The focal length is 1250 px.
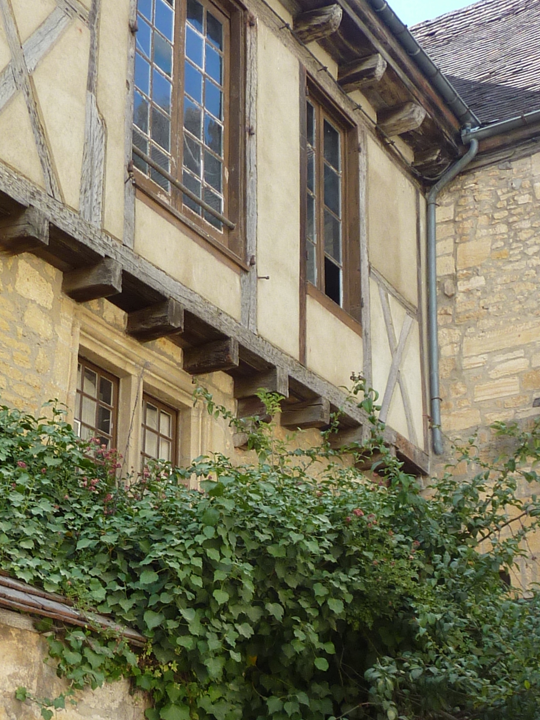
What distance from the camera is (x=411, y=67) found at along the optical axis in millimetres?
9742

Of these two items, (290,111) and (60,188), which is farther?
(290,111)

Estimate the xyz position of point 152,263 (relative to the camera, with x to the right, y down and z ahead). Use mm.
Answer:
(-616, -496, 6644)

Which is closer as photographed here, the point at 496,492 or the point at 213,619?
the point at 213,619

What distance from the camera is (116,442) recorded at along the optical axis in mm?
6452

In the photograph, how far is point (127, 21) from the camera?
6868 mm

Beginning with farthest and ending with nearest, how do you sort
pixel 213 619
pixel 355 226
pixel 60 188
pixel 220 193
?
pixel 355 226, pixel 220 193, pixel 60 188, pixel 213 619

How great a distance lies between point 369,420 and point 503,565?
1.25 metres

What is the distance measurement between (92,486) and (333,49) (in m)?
5.37

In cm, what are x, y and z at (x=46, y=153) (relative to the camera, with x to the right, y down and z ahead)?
(-106, -96, 606)

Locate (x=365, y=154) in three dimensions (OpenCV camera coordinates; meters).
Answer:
(0.70, -1.48, 9.42)

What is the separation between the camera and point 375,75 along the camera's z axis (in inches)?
364

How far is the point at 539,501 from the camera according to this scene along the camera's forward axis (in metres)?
5.15

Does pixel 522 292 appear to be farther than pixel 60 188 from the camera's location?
Yes

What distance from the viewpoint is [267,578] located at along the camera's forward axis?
4.37 meters

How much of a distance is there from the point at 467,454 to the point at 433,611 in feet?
4.11

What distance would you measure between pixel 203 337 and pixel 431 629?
108 inches

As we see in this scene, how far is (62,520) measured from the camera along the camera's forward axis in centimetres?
423

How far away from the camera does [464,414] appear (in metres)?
10.0

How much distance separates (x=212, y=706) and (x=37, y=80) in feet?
10.9

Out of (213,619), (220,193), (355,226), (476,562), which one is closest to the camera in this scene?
(213,619)

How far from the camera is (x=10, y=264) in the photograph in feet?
19.2

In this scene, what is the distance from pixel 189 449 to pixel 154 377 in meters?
0.45
